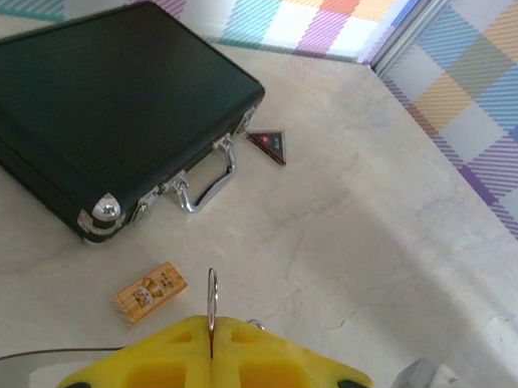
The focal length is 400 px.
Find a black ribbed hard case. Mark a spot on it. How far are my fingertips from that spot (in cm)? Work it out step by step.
Where the fingertips would meet: pixel (211, 339), depth ≈ 9.3 cm
Black ribbed hard case: pixel (83, 110), depth ≈ 34.5 cm
Ahead = object depth - fingertip depth = 34.5 - 9.3 = 25.2 cm
Right of the fingertips ≈ -11.0 cm
Down from the fingertips ≈ -10.5 cm
Straight-line distance = sqrt(ahead^2 + right^2 + down^2) = sqrt(25.2^2 + (-11.0)^2 + (-10.5)^2) = 29.4 cm
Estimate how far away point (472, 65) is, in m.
0.76
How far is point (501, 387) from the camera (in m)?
0.43
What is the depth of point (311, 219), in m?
0.47
